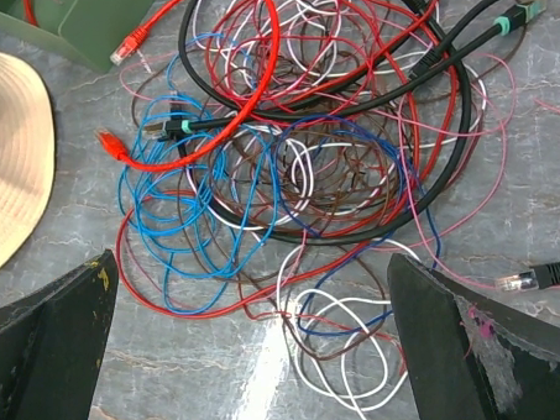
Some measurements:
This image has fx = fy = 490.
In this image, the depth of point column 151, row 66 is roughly 44.5 centimeters.
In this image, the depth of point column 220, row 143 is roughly 35.9 centimeters.
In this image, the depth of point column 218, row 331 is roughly 34.4 centimeters.
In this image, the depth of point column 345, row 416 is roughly 30.1 centimeters.
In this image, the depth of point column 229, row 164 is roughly 37.5 centimeters.
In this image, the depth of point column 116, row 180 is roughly 41.5 centimeters.
